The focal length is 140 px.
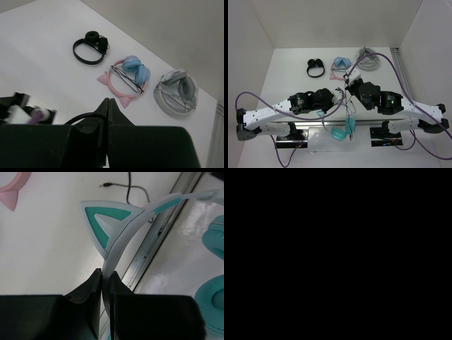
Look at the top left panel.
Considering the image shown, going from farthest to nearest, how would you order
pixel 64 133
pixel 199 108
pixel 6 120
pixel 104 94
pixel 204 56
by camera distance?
pixel 199 108
pixel 204 56
pixel 104 94
pixel 6 120
pixel 64 133

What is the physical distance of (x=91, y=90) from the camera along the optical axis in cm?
56.5

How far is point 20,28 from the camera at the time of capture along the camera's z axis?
2.015ft

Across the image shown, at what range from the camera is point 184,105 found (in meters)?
0.646

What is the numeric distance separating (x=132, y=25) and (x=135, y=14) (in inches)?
2.41

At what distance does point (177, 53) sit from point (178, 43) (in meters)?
0.054

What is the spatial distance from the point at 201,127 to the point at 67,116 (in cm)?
59.6

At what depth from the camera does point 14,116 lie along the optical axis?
0.522ft

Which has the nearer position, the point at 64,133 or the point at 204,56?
the point at 64,133

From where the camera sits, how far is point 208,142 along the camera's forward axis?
60.3cm

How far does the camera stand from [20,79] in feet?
1.667

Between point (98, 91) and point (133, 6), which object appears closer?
point (98, 91)

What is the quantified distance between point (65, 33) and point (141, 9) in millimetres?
383

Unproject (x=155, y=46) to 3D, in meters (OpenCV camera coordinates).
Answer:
(0.233, -0.205, 0.743)

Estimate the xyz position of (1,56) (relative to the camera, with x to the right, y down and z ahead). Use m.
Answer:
(-0.421, -0.104, 0.529)

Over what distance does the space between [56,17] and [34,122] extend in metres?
0.715

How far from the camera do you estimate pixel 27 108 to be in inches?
7.27

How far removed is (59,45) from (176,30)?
21.26 inches

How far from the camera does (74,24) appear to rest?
719mm

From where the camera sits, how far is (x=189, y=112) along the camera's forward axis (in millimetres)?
585

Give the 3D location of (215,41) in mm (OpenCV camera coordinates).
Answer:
(434, -177, 565)

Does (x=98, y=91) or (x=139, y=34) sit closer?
(x=98, y=91)

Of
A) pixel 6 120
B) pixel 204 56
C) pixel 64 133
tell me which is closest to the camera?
pixel 64 133
